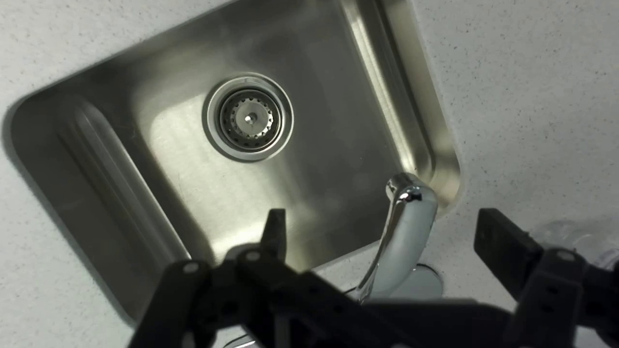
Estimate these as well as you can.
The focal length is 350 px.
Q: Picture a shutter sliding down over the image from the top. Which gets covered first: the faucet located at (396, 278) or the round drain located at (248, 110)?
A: the round drain
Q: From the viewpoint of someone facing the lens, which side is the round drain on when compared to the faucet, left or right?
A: right
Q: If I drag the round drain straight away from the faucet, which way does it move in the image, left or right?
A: left
